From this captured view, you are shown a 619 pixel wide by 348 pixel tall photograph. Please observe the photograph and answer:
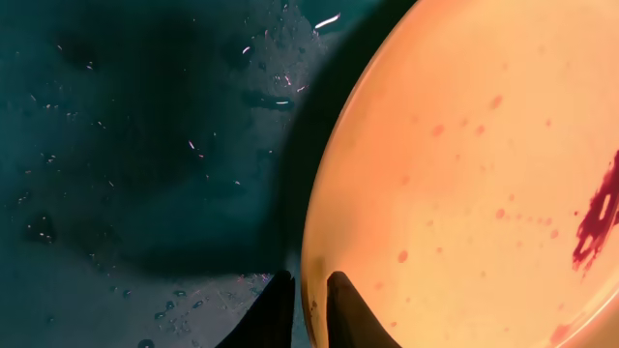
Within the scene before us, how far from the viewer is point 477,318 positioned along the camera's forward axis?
0.129 m

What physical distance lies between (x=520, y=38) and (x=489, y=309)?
0.343ft

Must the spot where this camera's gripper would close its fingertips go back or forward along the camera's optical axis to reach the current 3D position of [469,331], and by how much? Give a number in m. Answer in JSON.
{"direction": "forward", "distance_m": 0.036}

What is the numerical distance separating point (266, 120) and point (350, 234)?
0.146ft

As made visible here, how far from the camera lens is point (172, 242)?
90mm

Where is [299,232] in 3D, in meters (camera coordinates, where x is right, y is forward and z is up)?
(-0.004, 0.099, -0.018)

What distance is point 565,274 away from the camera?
0.136 metres

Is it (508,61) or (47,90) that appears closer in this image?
(47,90)

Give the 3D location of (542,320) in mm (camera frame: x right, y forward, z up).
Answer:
(105, 141, -66)

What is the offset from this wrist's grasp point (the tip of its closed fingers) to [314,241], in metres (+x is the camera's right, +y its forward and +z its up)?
(0.002, 0.004, 0.013)

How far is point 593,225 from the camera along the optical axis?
13.2 cm

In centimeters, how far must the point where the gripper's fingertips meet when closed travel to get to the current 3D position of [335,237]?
1.7

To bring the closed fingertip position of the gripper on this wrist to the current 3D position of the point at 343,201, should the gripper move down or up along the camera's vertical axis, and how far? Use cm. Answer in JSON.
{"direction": "up", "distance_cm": 2.5}

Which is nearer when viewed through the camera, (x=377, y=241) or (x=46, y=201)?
(x=46, y=201)

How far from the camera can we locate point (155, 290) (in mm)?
92

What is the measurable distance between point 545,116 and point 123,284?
145 mm

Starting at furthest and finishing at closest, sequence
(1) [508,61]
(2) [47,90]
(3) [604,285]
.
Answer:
(3) [604,285] → (1) [508,61] → (2) [47,90]

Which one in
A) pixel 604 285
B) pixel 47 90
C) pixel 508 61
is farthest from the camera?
pixel 604 285

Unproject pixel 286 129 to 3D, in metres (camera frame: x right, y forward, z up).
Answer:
(-0.007, 0.090, 0.013)

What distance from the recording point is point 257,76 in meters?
0.084

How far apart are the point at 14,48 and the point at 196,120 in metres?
0.041

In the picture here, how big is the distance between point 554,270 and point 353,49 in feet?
0.419

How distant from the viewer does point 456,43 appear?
9.1cm

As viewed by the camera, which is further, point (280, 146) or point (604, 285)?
point (604, 285)

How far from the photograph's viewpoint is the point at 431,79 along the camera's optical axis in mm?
93

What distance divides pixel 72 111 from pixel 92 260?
0.132 feet

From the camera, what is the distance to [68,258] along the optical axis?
0.084 m
